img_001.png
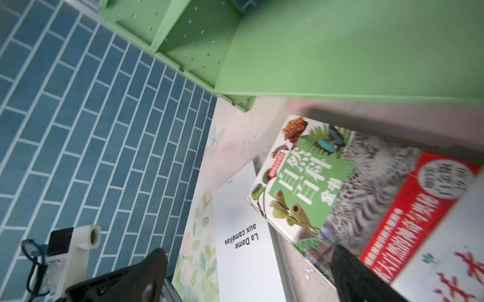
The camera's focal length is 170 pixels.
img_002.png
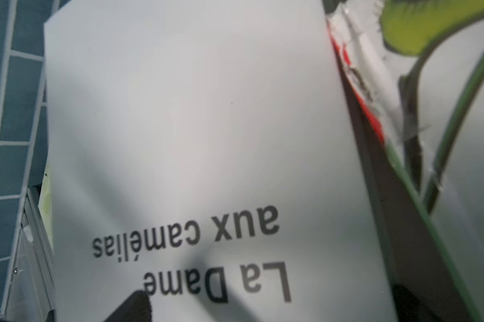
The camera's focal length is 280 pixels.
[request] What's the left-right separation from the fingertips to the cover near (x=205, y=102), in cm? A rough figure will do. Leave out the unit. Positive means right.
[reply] -2
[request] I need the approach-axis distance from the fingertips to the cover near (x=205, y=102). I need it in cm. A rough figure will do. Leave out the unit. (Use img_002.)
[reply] 5
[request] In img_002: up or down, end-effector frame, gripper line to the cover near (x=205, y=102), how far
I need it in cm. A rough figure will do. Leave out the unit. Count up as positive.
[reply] 5
